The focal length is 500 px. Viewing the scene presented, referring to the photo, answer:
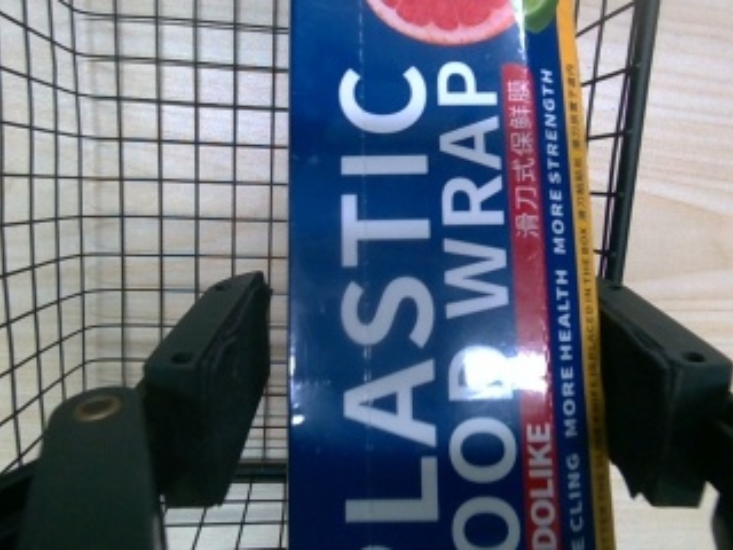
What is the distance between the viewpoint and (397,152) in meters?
0.080

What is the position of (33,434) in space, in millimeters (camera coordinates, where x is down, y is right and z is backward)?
(59, -124, -182)

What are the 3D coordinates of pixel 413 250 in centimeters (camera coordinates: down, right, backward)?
(-0.4, 0.7, -7.9)

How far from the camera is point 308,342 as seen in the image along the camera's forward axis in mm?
68

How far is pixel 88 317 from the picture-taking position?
0.577ft

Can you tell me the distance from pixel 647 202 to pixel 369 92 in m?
0.159

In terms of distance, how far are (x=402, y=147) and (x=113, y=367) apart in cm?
15.0

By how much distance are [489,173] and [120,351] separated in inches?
6.05

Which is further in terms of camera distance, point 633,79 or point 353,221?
point 633,79

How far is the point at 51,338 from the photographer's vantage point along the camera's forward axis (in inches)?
6.90

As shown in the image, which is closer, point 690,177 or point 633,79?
point 633,79

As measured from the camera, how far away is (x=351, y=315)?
0.241 ft

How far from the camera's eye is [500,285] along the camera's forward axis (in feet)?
0.259

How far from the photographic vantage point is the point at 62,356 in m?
0.177

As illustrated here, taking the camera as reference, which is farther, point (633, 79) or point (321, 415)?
point (633, 79)

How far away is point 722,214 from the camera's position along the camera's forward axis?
19.3cm

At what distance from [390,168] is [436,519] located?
0.052m

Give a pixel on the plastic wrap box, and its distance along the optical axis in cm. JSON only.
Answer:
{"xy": [436, 285], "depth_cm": 7.8}
